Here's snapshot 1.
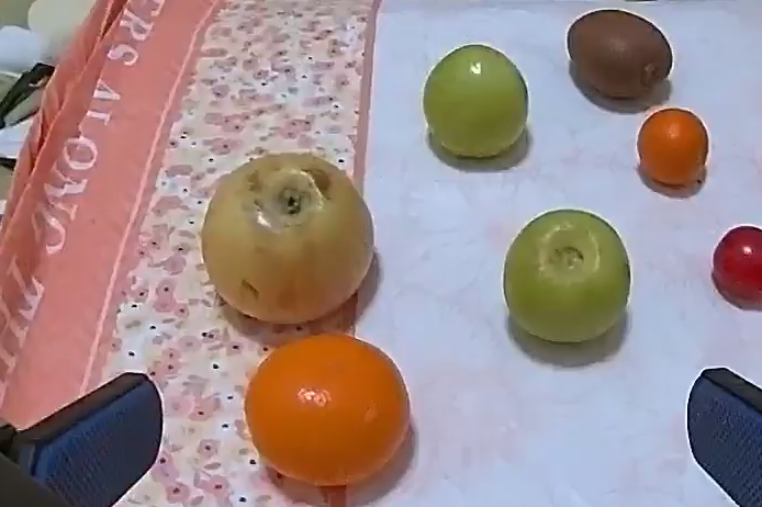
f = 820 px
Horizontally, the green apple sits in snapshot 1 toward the right.
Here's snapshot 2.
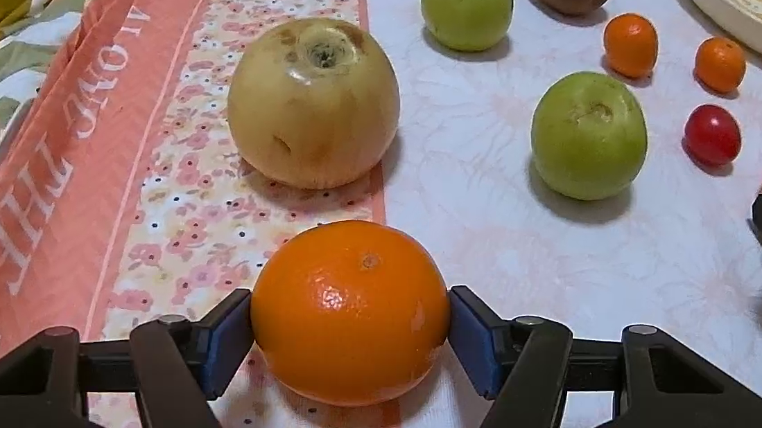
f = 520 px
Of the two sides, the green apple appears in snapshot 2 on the right.
